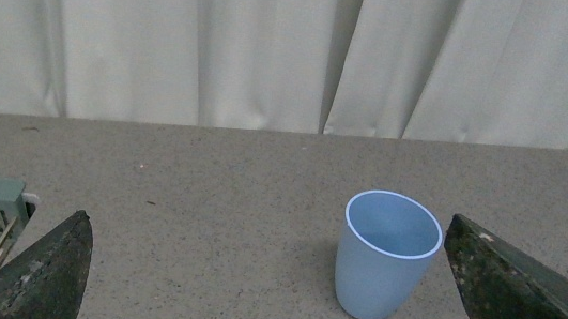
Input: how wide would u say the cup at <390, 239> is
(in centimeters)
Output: 7.0cm
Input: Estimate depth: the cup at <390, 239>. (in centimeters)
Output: 40.2cm
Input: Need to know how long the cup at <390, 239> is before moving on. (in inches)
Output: 4.6in
